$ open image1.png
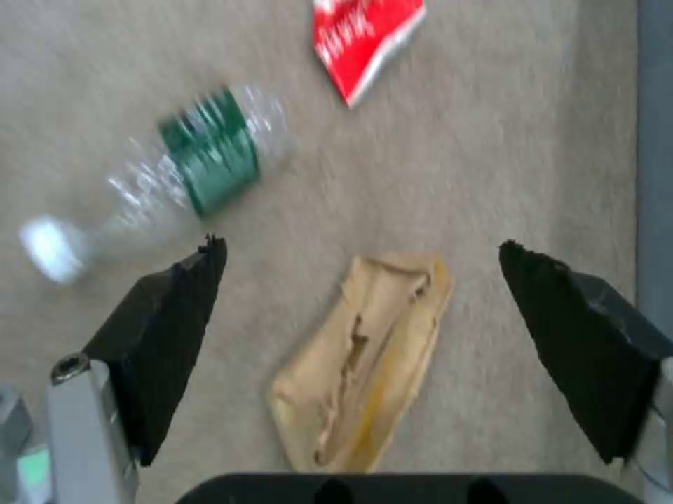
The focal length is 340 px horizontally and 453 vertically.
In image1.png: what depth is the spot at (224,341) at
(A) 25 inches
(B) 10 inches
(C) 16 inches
B
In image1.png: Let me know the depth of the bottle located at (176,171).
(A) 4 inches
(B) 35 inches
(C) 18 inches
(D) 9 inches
D
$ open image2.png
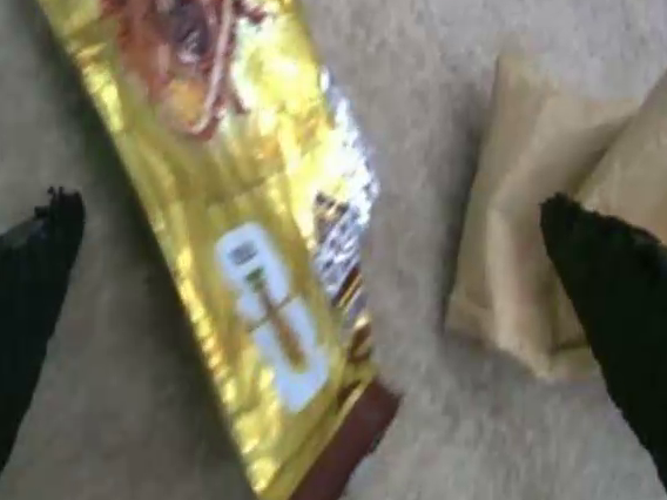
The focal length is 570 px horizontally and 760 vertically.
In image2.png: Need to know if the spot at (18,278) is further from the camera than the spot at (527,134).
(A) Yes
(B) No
B
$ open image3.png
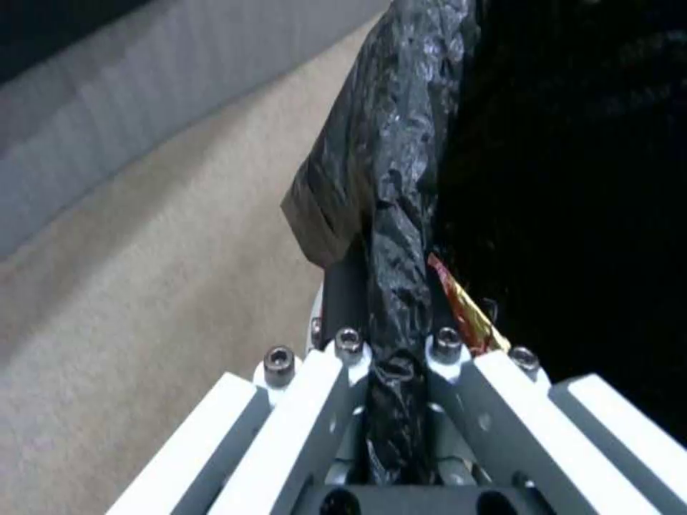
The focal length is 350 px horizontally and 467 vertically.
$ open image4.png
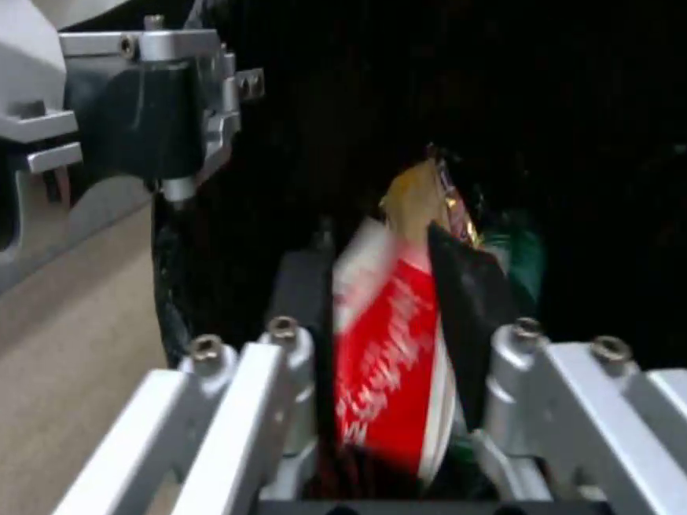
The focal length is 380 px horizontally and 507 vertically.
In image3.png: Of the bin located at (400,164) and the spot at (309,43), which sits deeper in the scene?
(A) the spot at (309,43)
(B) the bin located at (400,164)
A
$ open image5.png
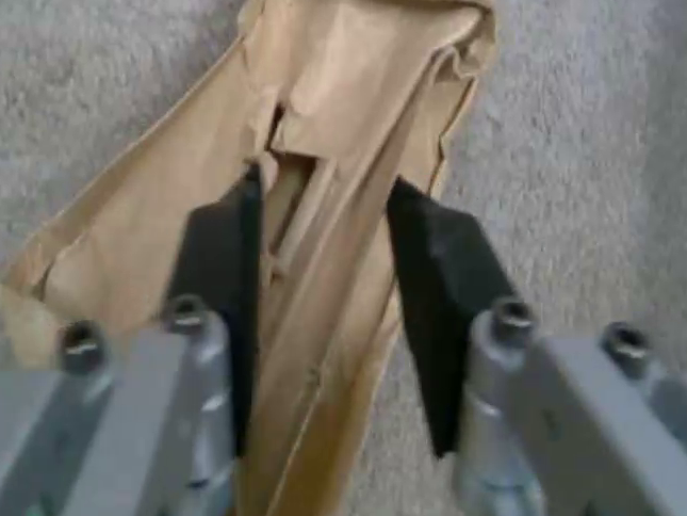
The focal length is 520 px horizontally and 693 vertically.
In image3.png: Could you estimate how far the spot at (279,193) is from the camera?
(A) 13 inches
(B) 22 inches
B
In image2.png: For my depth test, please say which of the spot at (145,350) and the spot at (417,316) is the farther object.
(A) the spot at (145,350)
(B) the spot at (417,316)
B
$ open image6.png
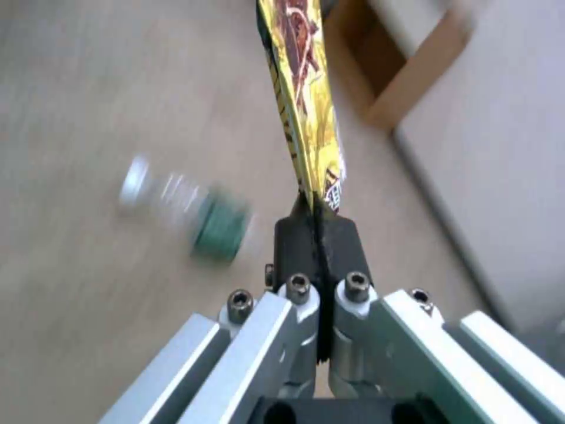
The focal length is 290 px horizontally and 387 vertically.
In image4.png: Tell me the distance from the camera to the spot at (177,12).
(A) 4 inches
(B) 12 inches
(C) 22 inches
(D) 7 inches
C
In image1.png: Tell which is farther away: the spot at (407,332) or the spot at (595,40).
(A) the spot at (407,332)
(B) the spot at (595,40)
B
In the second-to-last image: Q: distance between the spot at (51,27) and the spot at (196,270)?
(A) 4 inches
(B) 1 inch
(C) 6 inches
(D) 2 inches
A
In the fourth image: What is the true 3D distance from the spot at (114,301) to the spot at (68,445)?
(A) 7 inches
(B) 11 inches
A
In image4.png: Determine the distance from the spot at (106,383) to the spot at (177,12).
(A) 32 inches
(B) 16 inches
B
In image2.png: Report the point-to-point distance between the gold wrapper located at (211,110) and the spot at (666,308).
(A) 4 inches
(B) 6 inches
A
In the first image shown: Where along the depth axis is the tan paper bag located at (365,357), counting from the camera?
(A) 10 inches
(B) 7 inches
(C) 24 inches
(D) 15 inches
A
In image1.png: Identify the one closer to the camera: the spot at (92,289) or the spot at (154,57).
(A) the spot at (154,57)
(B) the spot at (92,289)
B
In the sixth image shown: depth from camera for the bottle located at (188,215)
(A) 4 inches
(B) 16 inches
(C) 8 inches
B
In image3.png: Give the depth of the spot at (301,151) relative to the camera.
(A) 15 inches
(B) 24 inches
B
